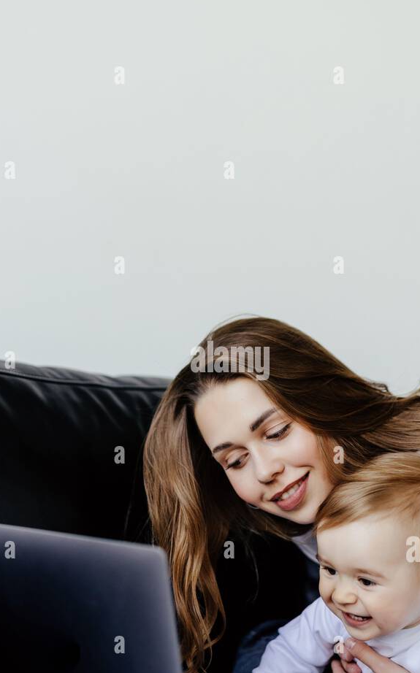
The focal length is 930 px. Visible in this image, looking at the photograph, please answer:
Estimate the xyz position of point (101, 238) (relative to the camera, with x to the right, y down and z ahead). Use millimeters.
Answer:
(-246, -222, 2137)

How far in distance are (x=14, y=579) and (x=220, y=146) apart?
4.64 feet

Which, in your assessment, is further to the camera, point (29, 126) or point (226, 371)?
point (29, 126)

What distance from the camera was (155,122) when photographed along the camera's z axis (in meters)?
2.18

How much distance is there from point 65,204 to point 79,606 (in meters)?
1.32

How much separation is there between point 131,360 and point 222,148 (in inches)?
21.3

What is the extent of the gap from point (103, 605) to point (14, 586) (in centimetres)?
14

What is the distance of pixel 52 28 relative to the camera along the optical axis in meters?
2.14

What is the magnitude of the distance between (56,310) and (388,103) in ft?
3.10

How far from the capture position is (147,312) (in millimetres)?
2168

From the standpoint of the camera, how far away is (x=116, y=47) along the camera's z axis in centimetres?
217

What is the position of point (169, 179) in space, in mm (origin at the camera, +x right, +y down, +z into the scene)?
(-94, -362, 2182)

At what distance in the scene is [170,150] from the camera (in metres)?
2.19

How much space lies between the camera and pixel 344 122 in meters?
2.27

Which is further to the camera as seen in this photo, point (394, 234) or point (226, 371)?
point (394, 234)

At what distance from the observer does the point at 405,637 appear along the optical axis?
1380 mm

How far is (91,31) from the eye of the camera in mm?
2157

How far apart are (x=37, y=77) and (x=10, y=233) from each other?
0.36 m

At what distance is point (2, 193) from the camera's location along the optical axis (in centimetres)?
208

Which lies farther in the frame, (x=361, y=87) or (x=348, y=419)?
(x=361, y=87)

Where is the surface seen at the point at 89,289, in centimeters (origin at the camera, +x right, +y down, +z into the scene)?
(-27, -11, 213)
